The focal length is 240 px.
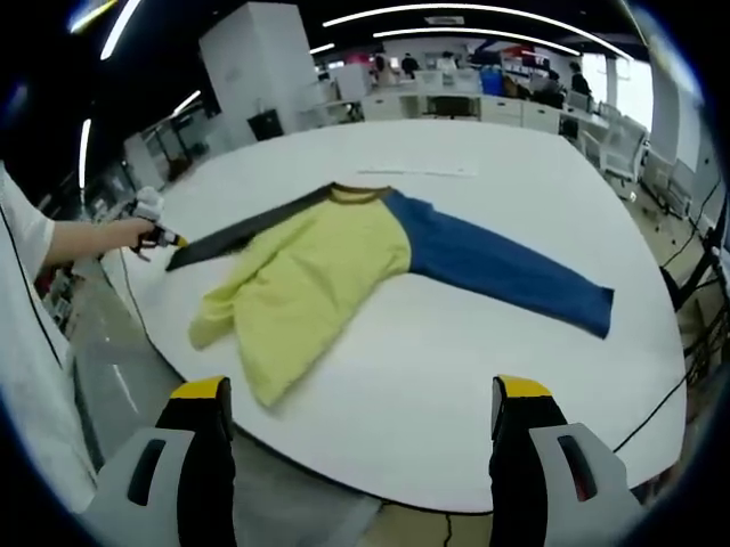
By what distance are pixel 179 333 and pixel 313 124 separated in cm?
316.7

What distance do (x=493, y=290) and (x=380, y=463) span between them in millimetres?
230

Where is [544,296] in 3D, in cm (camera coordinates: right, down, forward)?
(22.9, 2.9, 23.7)

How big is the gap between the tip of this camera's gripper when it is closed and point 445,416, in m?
0.118

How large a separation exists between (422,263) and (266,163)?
0.830 m

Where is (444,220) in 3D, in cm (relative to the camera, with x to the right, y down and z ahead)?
(13.6, -8.7, 37.3)

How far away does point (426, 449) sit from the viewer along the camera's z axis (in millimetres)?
169

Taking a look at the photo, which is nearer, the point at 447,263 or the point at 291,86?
the point at 447,263

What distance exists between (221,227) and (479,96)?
7.453ft

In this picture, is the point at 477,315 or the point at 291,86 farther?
the point at 291,86

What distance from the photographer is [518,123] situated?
1.532 meters

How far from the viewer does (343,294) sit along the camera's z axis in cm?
28.9

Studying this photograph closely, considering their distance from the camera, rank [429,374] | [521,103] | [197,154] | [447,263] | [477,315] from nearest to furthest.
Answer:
[429,374], [477,315], [447,263], [521,103], [197,154]

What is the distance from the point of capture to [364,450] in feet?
0.589

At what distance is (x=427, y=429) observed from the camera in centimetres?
18.3

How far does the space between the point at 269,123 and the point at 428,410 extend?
9.664 ft

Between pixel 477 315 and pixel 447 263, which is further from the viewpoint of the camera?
pixel 447 263

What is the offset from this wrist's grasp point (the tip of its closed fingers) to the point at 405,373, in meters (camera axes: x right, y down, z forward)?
(0.033, 0.045, 0.099)

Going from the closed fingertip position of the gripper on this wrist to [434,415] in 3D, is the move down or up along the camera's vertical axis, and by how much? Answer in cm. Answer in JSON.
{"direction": "down", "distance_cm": 7.7}

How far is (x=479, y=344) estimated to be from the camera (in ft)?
0.746

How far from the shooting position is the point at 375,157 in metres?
0.626

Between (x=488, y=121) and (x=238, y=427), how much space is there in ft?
8.262

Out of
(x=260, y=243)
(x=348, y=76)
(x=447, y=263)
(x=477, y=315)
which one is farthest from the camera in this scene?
(x=348, y=76)

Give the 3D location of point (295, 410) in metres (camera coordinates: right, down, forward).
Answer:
(-0.068, 0.143, 0.217)

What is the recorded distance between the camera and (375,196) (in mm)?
456

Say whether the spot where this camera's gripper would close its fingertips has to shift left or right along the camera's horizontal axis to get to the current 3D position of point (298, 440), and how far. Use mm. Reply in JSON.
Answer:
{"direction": "left", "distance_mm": 74}

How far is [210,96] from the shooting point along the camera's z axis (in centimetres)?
220.3
